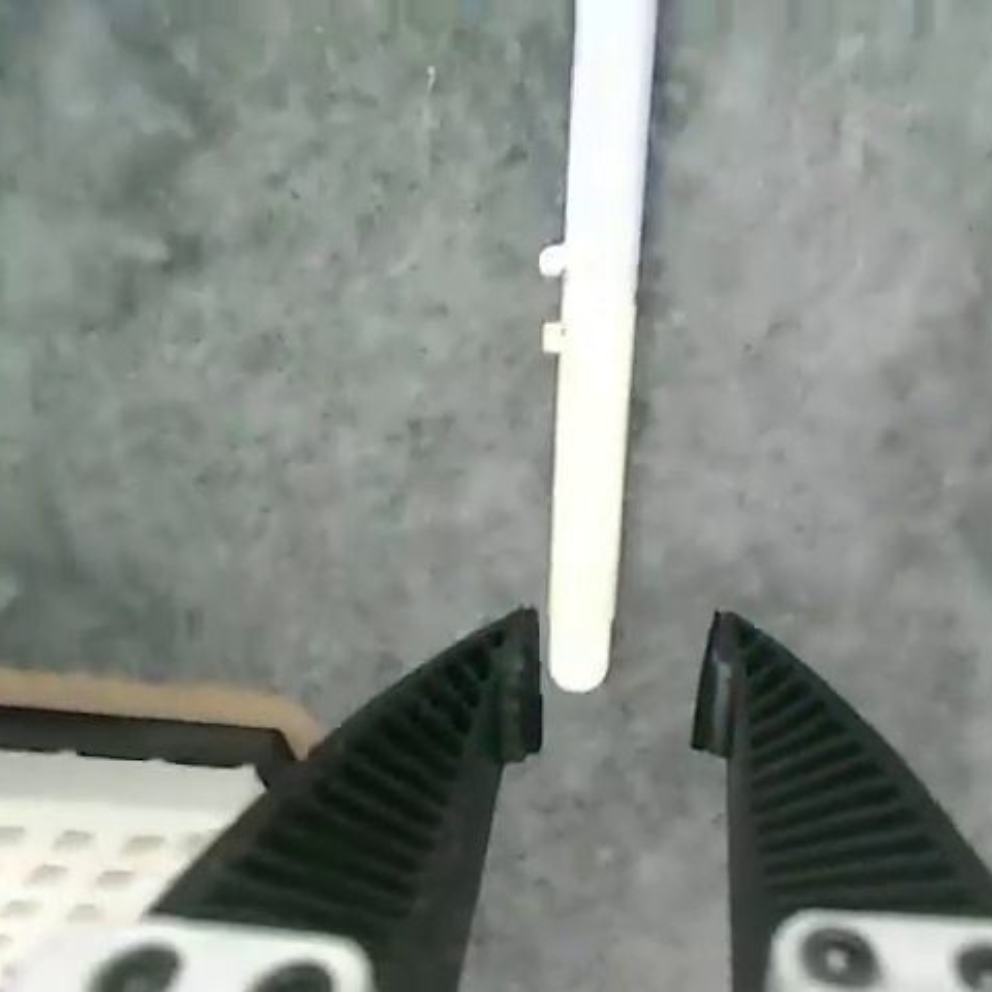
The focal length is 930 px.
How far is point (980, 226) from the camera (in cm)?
16.3
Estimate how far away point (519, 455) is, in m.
0.168
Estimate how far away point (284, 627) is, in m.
0.174
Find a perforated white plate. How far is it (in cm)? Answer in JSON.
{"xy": [48, 827], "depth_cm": 16.0}
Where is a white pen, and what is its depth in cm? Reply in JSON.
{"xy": [604, 333], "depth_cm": 15.4}
